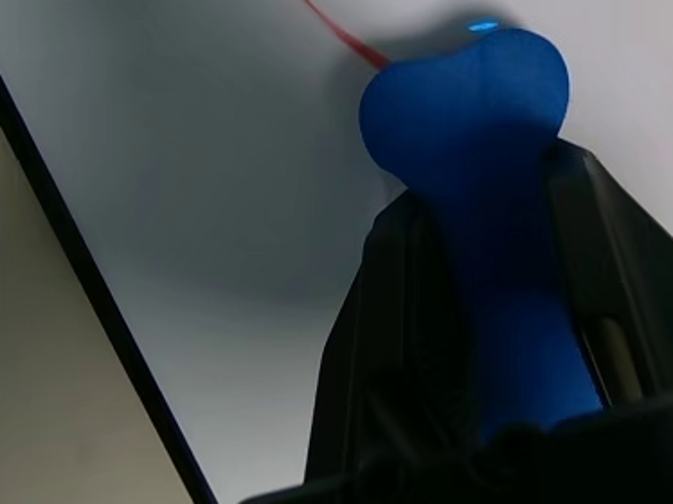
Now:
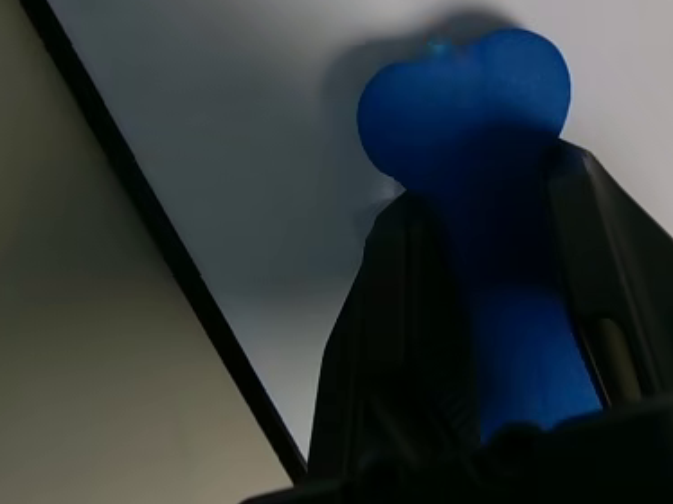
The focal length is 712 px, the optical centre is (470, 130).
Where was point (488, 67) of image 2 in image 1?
moved
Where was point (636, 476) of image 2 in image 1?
on the gripper
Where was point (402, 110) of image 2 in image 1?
moved
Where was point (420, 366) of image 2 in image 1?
on the gripper
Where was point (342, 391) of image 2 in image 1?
on the gripper
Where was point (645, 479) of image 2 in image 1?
on the gripper
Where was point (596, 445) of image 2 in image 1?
on the gripper
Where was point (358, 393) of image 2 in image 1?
on the gripper
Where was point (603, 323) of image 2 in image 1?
on the gripper
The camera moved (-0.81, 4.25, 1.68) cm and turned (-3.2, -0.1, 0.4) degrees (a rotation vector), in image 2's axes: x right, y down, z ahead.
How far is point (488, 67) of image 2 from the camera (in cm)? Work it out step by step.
Same point in image 1: it moved, so can't triangulate
Depth ≈ 13.5 cm
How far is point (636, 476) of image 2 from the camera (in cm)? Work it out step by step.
Same point in image 1: it moves with the camera, so can't triangulate
Depth ≈ 6.4 cm
